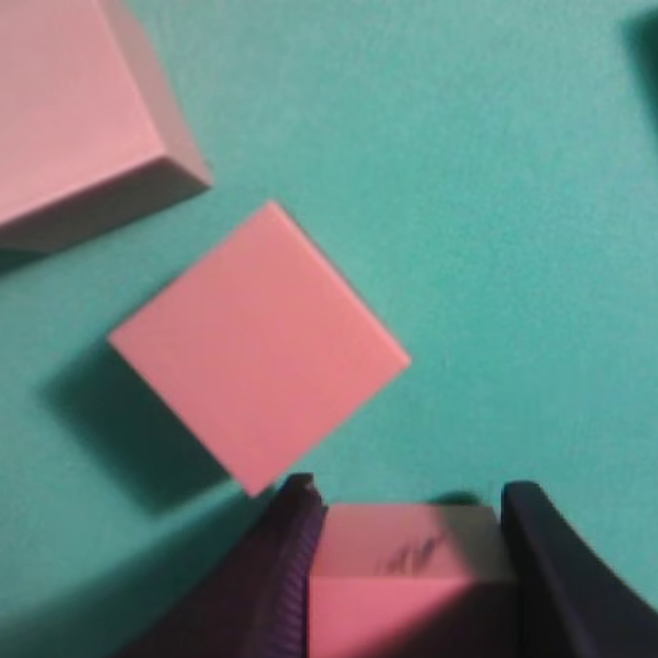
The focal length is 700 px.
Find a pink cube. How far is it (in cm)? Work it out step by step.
Location: (413, 583)
Edges: (308, 597), (517, 597)
Apparent size = 517 − 308 = 209 px
Actual size ≈ 2.8 cm
Depth = focal length × actual size / apparent size = 700 × 2.8 / 209 = 9.4 cm
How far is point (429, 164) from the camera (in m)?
0.13
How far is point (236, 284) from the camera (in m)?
0.10
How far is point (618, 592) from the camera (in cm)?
8.6
